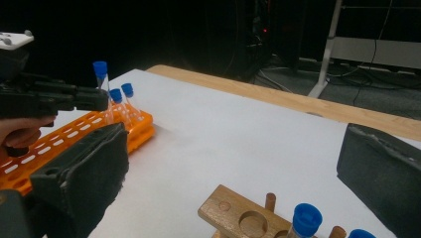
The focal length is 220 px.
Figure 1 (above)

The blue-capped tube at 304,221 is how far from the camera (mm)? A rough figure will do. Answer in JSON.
{"result_mm": 133}

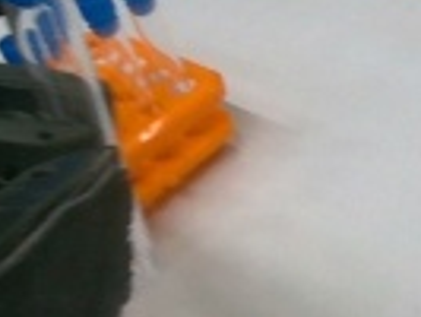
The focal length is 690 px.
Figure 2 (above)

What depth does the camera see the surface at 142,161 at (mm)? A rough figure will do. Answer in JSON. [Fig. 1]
{"result_mm": 363}

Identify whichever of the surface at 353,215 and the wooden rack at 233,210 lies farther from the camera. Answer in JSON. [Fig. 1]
{"result": "surface at 353,215"}

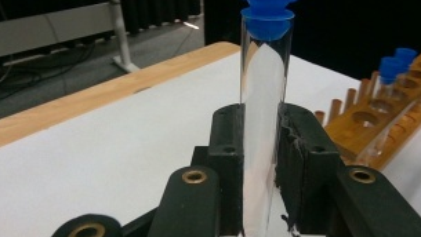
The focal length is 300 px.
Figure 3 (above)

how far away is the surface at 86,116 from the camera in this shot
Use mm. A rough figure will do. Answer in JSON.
{"result_mm": 398}

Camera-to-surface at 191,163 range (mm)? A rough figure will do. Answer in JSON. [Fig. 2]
{"result_mm": 374}

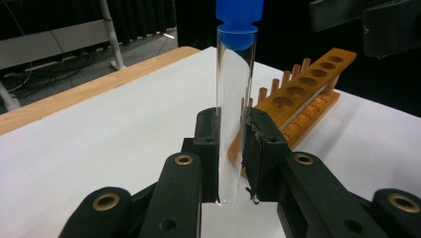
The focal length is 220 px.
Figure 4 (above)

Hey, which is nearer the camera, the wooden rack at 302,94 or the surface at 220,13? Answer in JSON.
{"result": "surface at 220,13"}

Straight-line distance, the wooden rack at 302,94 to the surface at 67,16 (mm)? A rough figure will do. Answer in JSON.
{"result_mm": 2081}

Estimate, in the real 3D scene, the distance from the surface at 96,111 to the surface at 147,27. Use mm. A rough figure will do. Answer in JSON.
{"result_mm": 2226}

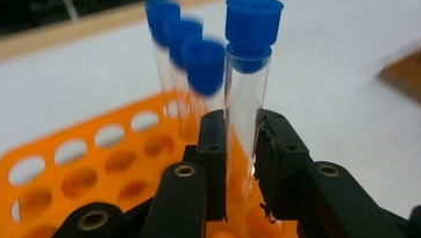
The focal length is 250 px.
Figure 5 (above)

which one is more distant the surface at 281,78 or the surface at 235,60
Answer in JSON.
{"result": "surface at 281,78"}

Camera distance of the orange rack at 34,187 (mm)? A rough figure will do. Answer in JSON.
{"result_mm": 130}

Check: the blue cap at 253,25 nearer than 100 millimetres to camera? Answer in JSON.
{"result": true}

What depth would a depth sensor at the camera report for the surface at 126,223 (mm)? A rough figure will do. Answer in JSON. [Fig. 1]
{"result_mm": 274}

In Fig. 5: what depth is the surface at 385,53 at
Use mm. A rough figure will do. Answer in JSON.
{"result_mm": 293}

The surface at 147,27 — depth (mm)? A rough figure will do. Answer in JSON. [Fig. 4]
{"result_mm": 2290}

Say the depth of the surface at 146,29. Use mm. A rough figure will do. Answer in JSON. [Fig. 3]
{"result_mm": 2415}

